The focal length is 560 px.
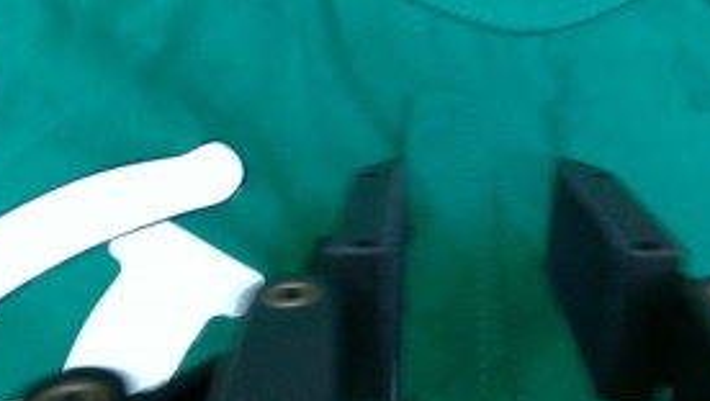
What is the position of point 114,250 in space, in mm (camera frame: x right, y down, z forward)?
(-35, 7, 88)

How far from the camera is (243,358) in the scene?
0.195 ft

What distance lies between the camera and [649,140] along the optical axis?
109 mm

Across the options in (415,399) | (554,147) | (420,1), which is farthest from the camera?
(420,1)

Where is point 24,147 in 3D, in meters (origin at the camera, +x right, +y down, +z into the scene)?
(-0.051, -0.008, 0.093)

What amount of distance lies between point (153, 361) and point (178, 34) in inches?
2.24

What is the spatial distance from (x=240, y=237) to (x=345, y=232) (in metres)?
0.021

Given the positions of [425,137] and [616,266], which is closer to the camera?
[616,266]

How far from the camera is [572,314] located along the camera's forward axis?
82 mm

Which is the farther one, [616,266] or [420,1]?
[420,1]

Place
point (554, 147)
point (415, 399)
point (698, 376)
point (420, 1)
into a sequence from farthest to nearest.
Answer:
1. point (420, 1)
2. point (554, 147)
3. point (415, 399)
4. point (698, 376)

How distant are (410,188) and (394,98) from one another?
0.020 metres

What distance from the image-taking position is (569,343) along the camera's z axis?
8.9 cm

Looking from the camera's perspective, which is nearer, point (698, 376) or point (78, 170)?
point (698, 376)

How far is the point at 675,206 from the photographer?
10.4 cm

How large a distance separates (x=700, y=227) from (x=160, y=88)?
10.4cm

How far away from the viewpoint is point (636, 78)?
0.392ft

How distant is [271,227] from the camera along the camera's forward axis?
92 millimetres

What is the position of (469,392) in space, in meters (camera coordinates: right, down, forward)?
(0.018, 0.029, 0.085)

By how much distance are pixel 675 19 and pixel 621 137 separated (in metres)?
0.050

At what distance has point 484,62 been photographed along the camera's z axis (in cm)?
12.6

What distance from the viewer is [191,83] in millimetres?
101

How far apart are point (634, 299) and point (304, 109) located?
6.3 centimetres
